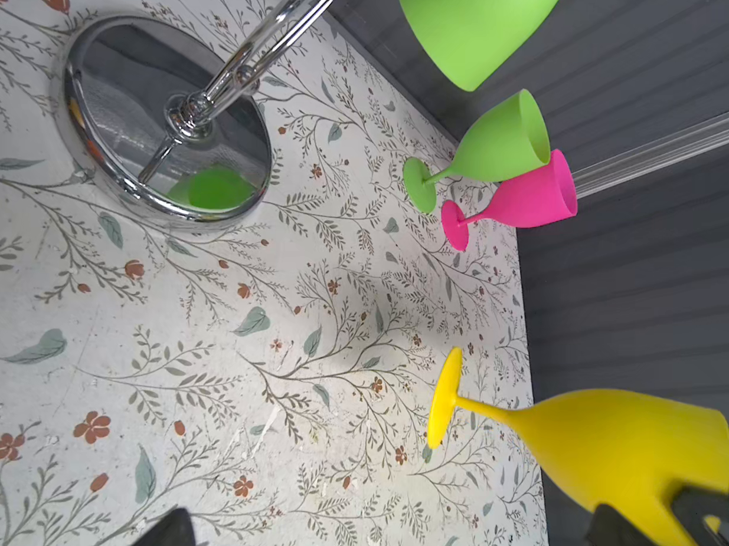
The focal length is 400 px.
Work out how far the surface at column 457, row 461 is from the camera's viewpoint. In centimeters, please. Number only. 47.6
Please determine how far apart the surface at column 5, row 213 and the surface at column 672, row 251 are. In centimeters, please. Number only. 84.9
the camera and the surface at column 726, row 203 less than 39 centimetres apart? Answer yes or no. no
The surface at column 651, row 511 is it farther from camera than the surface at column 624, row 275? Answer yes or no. no
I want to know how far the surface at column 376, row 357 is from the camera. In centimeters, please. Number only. 41.7
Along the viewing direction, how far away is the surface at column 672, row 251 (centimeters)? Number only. 66.1
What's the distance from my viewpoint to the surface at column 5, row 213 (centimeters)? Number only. 23.5
